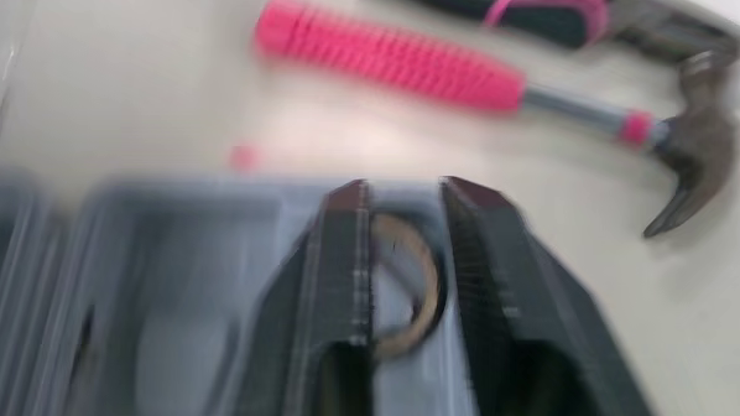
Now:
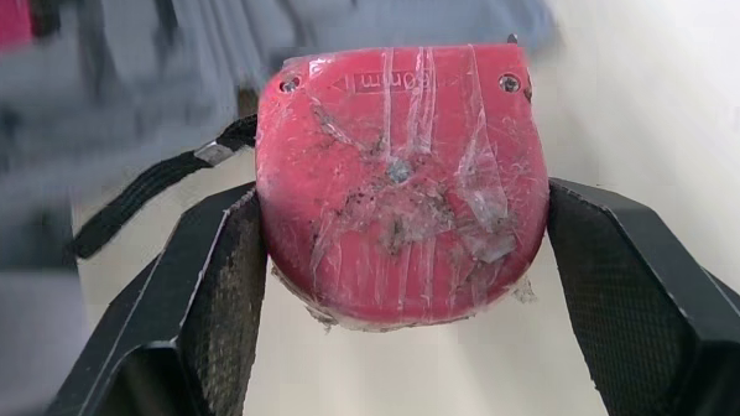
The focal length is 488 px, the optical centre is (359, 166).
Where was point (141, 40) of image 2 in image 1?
out of view
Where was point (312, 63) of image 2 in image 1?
out of view
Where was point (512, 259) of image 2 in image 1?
moved
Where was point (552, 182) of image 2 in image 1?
on the gripper
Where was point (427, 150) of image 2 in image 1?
out of view
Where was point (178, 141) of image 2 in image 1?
out of view
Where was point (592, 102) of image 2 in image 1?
out of view
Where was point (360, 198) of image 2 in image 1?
out of view
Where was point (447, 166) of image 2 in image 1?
out of view
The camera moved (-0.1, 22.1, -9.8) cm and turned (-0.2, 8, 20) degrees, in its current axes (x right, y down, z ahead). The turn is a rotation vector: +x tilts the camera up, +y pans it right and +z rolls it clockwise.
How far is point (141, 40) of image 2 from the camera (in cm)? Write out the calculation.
In image 1: out of view, so can't triangulate
Depth by eye ~ 18.9 cm
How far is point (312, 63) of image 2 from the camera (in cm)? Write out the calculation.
In image 1: out of view, so can't triangulate
Depth by eye ~ 10.3 cm
